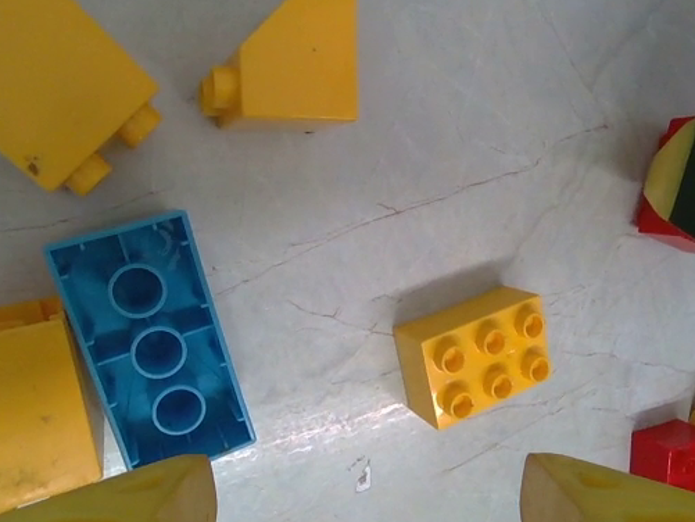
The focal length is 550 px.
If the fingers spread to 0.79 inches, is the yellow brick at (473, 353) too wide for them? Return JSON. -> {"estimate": true}
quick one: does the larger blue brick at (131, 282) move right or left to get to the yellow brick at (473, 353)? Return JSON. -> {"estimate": "right"}
